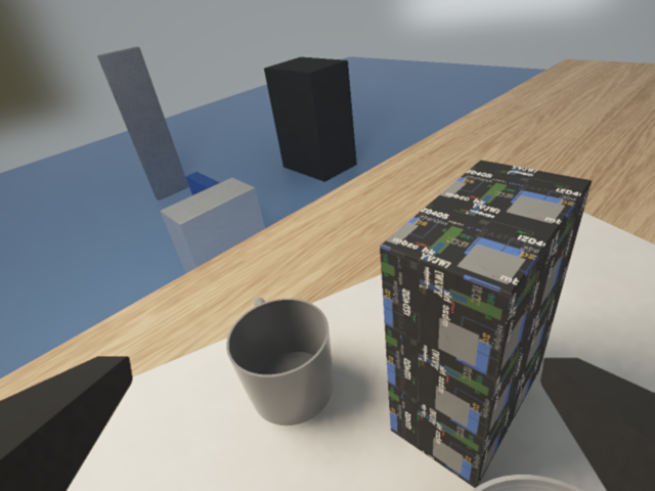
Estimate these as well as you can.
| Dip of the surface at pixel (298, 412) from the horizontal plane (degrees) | 85° |
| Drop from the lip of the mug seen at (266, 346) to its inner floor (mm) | 62 millimetres |
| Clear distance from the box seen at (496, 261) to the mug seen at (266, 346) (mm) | 51 millimetres |
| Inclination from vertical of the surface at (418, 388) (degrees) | 0° |
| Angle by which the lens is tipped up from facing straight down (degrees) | 55° |
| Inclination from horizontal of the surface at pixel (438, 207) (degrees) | 0° |
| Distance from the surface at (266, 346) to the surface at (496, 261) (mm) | 234 millimetres |
